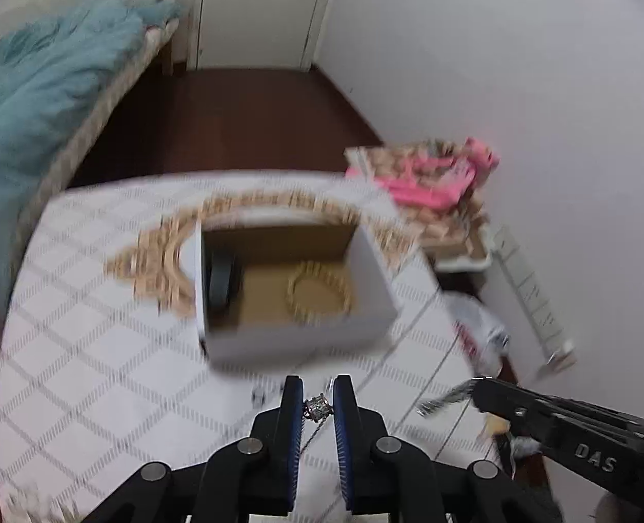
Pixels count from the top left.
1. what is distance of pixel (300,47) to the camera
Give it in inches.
Its depth is about 78.7 in.
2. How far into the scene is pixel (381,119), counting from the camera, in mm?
Close to 1432 mm.
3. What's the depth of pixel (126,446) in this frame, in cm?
I'd estimate 20.6 cm.
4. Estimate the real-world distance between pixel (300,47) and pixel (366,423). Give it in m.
That's roughly 2.563 m.
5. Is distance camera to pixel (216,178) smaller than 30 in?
yes
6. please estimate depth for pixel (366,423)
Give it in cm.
About 8.5 cm.
